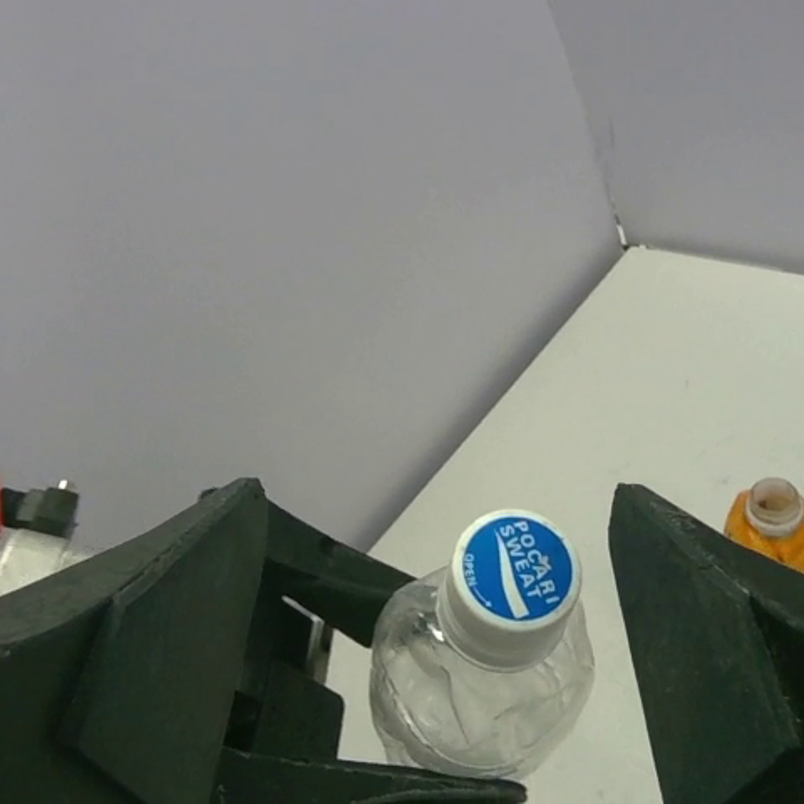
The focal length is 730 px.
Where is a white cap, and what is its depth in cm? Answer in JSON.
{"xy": [506, 595], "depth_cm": 15.4}
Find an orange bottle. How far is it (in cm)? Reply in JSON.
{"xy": [773, 526], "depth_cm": 41.7}
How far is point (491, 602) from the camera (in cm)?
15.3
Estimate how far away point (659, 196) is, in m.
0.88
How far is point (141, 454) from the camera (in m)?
0.59
